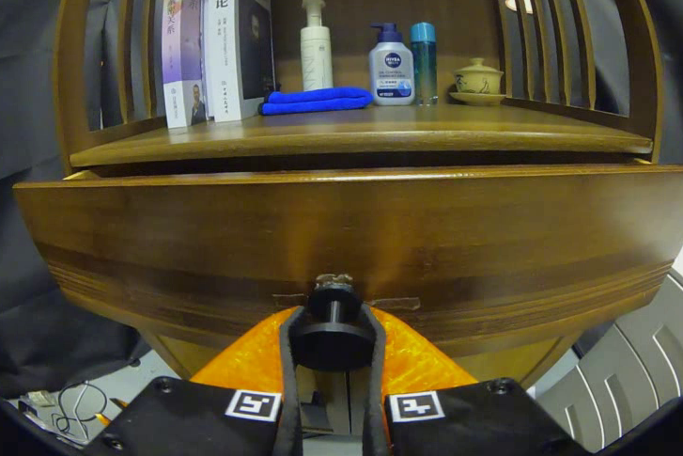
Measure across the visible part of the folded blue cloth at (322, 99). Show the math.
True span ≈ 13.5 cm
Edges: (262, 104), (371, 96)
Span in pixels = √((371 − 262)² + (104 − 96)²) = 109 px
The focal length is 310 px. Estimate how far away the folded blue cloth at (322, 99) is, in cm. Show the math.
Distance from the camera = focal length × true span ÷ span in pixels = 310 × 13.5 ÷ 109 = 38.4 cm
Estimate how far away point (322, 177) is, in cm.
13.6
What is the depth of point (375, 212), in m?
0.139
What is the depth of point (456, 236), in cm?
14.0
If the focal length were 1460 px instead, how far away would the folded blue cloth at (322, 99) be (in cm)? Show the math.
Distance from the camera = focal length × true span ÷ span in pixels = 1460 × 13.5 ÷ 109 = 180.8 cm
